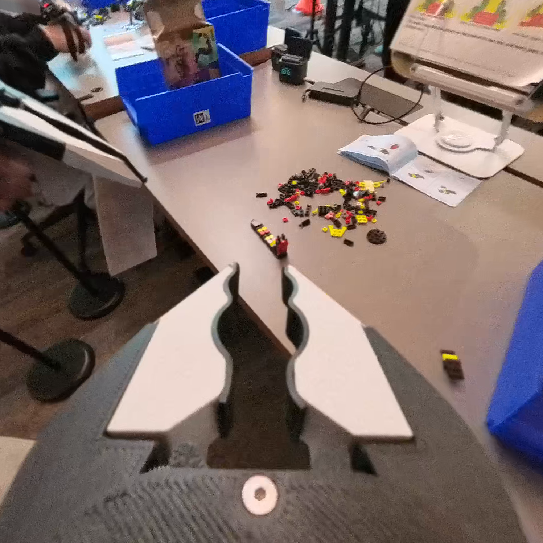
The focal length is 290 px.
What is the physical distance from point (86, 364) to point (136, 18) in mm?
1394

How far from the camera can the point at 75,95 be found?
2.752 ft

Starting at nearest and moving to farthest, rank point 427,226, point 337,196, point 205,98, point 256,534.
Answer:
point 256,534 < point 427,226 < point 337,196 < point 205,98

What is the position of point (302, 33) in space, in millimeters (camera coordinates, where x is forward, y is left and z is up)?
(890, -86, 668)

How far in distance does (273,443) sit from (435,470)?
40.05 inches

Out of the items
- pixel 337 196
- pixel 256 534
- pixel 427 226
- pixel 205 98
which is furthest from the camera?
pixel 205 98

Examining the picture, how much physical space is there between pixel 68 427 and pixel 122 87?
0.93m

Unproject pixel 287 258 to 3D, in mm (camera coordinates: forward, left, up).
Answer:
(485, -26, 18)

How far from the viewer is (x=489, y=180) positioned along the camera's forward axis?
0.60m

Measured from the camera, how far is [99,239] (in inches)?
60.94

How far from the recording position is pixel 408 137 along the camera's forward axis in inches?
27.49

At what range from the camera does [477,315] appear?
409 mm

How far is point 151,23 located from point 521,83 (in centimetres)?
73.7

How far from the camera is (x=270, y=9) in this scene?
134.28 inches

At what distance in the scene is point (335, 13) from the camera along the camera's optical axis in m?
2.48

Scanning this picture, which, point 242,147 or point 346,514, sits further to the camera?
point 242,147

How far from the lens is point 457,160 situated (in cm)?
63.4

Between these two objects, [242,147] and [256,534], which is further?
[242,147]

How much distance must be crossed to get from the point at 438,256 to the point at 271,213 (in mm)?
291

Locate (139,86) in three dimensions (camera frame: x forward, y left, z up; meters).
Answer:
(0.793, 0.346, 0.478)

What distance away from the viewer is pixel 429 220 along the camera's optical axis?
0.53 meters

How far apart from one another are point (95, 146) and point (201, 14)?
2.236ft
